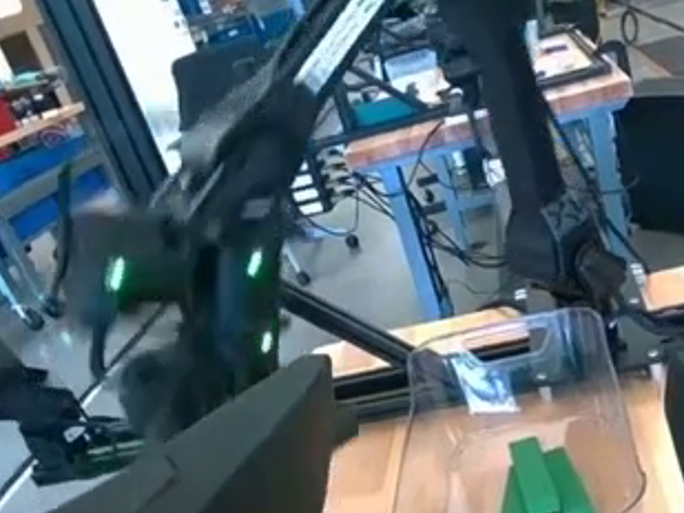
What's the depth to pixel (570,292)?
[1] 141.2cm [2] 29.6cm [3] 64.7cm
[3]

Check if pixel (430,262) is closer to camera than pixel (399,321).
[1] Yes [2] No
[1]

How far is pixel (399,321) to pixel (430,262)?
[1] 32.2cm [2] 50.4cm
[2]

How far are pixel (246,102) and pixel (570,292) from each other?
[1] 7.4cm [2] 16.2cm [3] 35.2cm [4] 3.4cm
[3]

